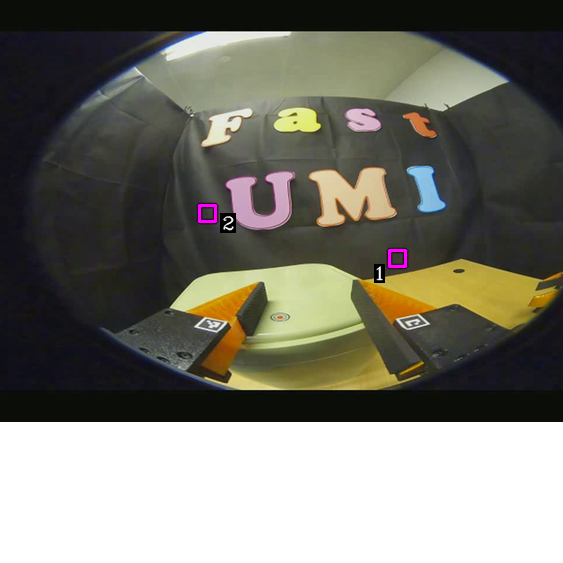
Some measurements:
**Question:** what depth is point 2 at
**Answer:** ~89.0 cm.

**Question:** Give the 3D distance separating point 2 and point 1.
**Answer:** ~98.1 cm.

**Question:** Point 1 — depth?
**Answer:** ~73.1 cm.

